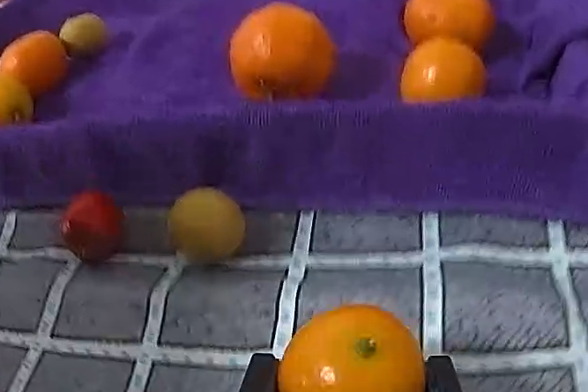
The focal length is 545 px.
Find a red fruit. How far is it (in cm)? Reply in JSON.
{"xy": [92, 224], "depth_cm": 17.2}
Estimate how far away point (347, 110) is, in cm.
16.5
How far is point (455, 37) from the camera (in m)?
0.222
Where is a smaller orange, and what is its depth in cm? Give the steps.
Pixel: (352, 379)
Edges: (277, 381), (424, 381)
Size in the image = 424 - 277 = 147 px
Actual size ~ 2.9 cm
Depth = focal length * actual size / size in the image = 545 * 2.9 / 147 = 10.8 cm
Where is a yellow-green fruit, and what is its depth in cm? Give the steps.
Pixel: (206, 222)
Edges: (168, 225), (245, 225)
Size in the image = 245 - 168 = 77 px
Actual size ~ 2.5 cm
Depth = focal length * actual size / size in the image = 545 * 2.5 / 77 = 17.7 cm
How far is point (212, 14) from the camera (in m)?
0.291
